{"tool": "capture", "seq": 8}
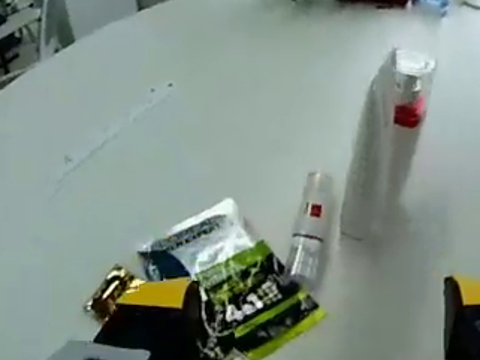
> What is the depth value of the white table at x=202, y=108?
The white table at x=202, y=108 appears at a camera distance of 48.4 centimetres.
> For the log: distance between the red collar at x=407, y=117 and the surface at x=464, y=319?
The Euclidean distance from the red collar at x=407, y=117 to the surface at x=464, y=319 measures 17.8 centimetres.
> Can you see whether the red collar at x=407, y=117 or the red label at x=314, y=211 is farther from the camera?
Out of the red collar at x=407, y=117 and the red label at x=314, y=211, the one further from the camera is the red label.
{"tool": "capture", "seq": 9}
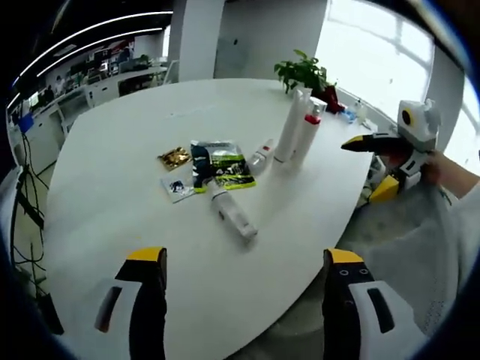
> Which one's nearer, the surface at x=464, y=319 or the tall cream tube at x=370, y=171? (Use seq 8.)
Between the tall cream tube at x=370, y=171 and the surface at x=464, y=319, the nearer to the camera turns out to be the surface at x=464, y=319.
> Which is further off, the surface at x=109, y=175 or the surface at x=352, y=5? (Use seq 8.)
Of the surface at x=109, y=175 and the surface at x=352, y=5, the more distant from the viewpoint is the surface at x=352, y=5.
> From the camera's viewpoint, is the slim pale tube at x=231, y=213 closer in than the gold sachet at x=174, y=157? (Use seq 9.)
yes
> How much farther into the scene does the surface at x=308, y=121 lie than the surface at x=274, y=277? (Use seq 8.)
How much farther the surface at x=308, y=121 is than the surface at x=274, y=277 from the camera: 15.1 centimetres.
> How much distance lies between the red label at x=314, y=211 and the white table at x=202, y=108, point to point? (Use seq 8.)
A string stretched from the red label at x=314, y=211 to the white table at x=202, y=108 would measure 27.4 centimetres.
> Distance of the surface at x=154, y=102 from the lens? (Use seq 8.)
From the lens, the surface at x=154, y=102 is about 51.7 centimetres away.
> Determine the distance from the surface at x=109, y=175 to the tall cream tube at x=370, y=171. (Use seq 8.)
The tall cream tube at x=370, y=171 lies at a distance from the surface at x=109, y=175 of about 33.6 centimetres.
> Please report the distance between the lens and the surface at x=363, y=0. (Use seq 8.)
The surface at x=363, y=0 is at a depth of 83.7 centimetres.
